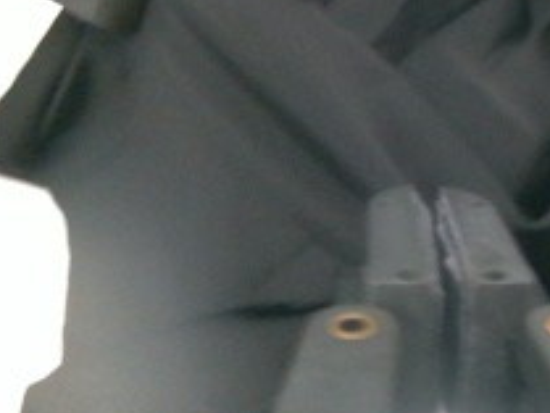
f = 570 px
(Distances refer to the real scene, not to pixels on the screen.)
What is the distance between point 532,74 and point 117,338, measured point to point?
14.2 centimetres
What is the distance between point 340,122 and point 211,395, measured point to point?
7.2 centimetres
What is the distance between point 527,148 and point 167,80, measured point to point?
10.5 centimetres
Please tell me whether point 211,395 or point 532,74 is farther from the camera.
Point 532,74
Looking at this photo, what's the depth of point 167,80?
17.0 centimetres
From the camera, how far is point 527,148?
15.3 centimetres
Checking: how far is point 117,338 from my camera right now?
15.0 centimetres
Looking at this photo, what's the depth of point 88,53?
18.3 centimetres
